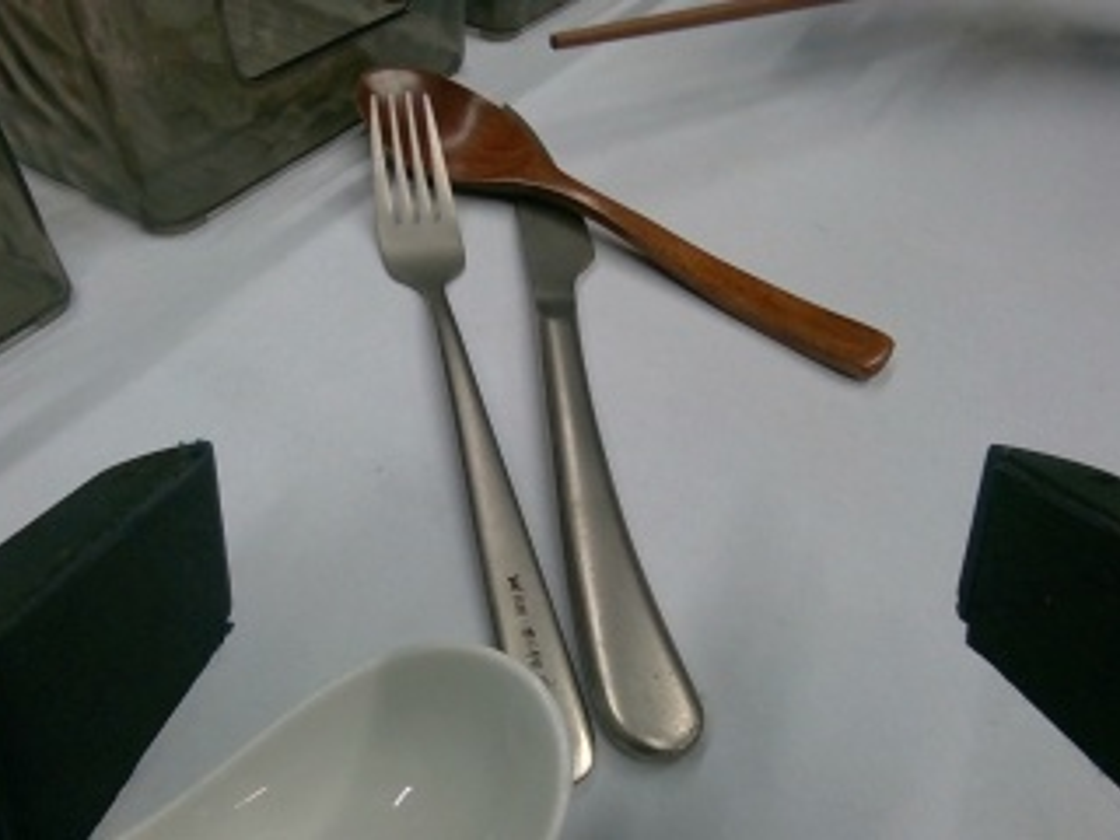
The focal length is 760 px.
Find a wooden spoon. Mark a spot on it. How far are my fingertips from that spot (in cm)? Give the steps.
Where the fingertips would meet: at (589, 470), depth: about 11.4 cm
Wooden spoon: at (495, 155), depth: about 23.7 cm
Ahead = object depth - fingertip depth = 23.7 - 11.4 = 12.3 cm
Right of the fingertips: about -1.9 cm
Down from the fingertips: about -9.0 cm
Total distance = sqrt(ahead^2 + right^2 + down^2) = sqrt(12.3^2 + (-1.9)^2 + (-9.0)^2) = 15.4 cm
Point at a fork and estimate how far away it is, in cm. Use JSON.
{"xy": [418, 236], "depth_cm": 21.9}
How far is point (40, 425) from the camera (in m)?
0.170
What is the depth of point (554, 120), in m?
0.279
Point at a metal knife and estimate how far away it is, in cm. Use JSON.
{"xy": [642, 691], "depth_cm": 13.6}
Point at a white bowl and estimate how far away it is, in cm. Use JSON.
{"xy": [425, 750], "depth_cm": 11.9}
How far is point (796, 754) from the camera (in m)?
0.135
